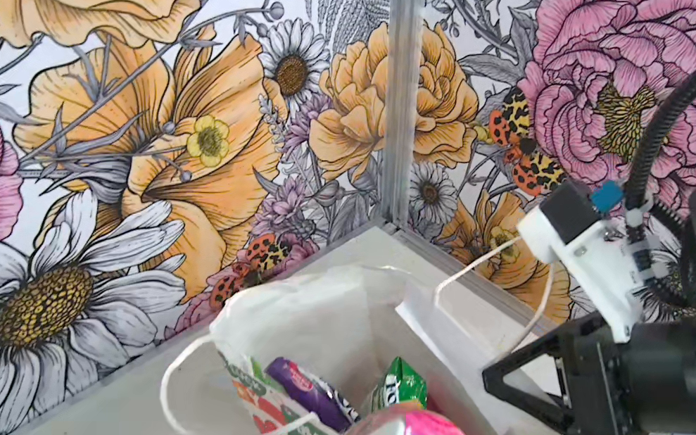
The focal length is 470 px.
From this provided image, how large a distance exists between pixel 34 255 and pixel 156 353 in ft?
0.69

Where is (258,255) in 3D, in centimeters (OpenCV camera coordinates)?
(-13.9, 5.6, 77.4)

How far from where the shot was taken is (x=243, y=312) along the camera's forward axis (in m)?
0.40

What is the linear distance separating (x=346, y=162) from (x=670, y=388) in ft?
2.11

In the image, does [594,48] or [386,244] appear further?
[386,244]

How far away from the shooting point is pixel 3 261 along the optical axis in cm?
53.0

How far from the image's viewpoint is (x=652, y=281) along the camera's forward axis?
25.7 cm

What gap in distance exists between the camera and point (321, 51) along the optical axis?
0.69 meters

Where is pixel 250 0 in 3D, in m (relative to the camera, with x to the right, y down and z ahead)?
(-0.114, -0.246, 0.590)

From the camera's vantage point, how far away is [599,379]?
0.24m

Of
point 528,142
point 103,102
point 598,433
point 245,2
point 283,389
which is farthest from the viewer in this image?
point 528,142

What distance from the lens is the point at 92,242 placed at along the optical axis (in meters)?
0.58

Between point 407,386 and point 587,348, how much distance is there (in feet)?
0.58

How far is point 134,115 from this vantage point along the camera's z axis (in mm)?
558

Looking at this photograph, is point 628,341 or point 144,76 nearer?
point 628,341

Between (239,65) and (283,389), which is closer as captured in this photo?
(283,389)

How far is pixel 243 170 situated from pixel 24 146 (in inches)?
9.95

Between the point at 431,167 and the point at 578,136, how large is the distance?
28.3 cm

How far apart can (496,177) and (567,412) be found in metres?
0.52

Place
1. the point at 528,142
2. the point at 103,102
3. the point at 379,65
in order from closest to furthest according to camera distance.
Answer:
the point at 103,102
the point at 528,142
the point at 379,65

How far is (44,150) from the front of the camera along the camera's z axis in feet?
1.68

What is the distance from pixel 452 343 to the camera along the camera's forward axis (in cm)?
36.2

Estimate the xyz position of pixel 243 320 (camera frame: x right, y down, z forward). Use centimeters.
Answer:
(-8.5, 8.0, 40.3)
